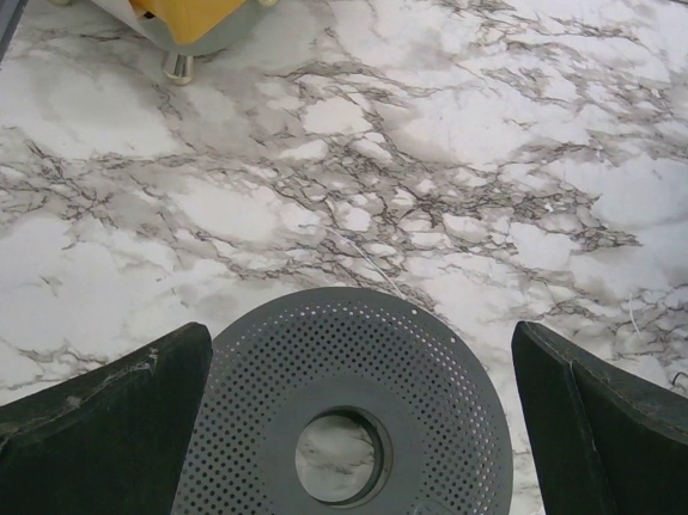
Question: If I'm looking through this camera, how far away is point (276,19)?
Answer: approximately 48.5 cm

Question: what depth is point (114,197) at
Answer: approximately 40.0 cm

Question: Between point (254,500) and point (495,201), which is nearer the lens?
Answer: point (254,500)

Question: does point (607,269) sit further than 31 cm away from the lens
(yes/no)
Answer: yes

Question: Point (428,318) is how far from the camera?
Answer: approximately 32.4 cm

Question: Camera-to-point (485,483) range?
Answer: approximately 28.9 cm

